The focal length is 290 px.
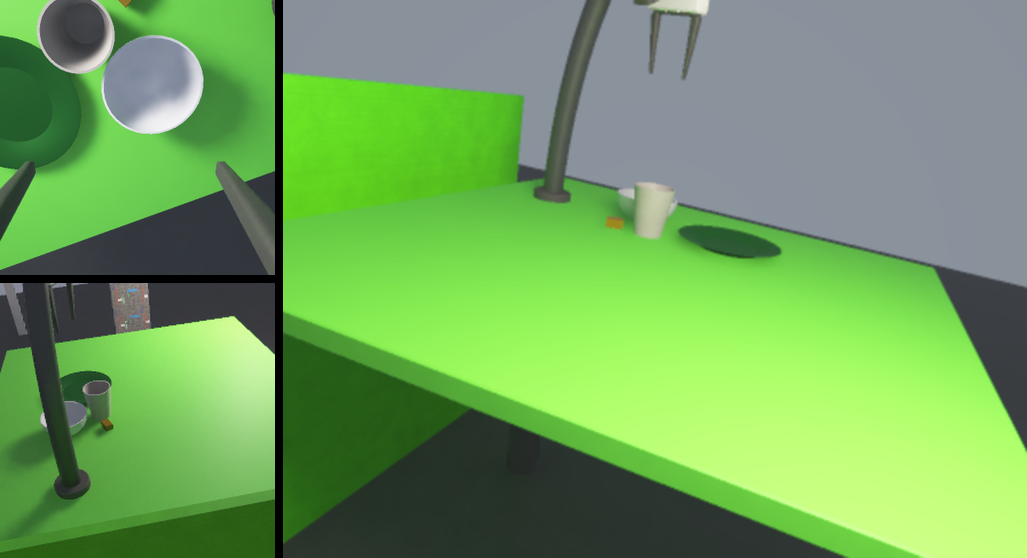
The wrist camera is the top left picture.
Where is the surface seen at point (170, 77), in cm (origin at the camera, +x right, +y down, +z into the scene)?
(4.9, -9.3, 44.6)

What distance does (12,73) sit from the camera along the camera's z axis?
0.429 meters

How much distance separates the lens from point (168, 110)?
451mm

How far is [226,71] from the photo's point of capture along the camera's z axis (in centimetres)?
45.3

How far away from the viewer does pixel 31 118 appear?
0.466 metres

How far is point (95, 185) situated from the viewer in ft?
1.780

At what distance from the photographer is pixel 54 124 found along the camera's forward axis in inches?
18.50

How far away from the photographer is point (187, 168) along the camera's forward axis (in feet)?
1.759

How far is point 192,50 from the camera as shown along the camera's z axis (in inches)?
17.12

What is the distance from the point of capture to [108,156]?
514mm
